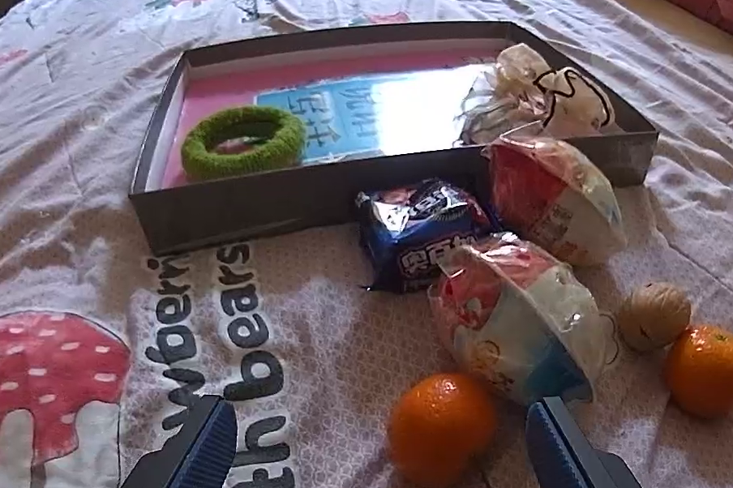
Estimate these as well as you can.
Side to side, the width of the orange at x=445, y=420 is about 38 mm.
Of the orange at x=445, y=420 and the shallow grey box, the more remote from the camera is the shallow grey box.
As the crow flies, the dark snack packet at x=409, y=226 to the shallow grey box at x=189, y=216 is 109 mm.
